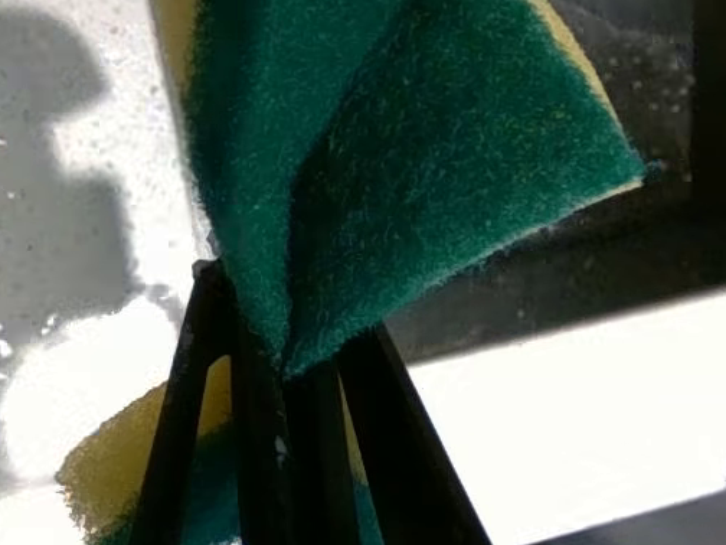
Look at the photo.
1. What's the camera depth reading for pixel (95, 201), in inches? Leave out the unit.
16.0
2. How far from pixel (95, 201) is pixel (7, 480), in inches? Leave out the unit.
5.2
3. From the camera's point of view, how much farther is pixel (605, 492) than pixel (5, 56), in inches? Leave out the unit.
4.1
